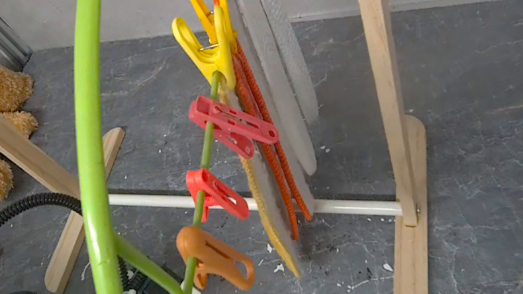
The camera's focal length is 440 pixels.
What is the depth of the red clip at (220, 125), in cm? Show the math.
Physical span ≈ 5.1 cm
Opposite edges: (189, 112), (265, 144)
Span in the image = √((265 − 189)² + (144 − 112)²) = 82 px
Distance from the camera = focal length × physical span / span in the image = 440 × 5.1 / 82 = 27.4 cm
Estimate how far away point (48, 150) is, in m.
0.712
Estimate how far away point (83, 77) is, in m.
0.179
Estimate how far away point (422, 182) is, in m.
0.464
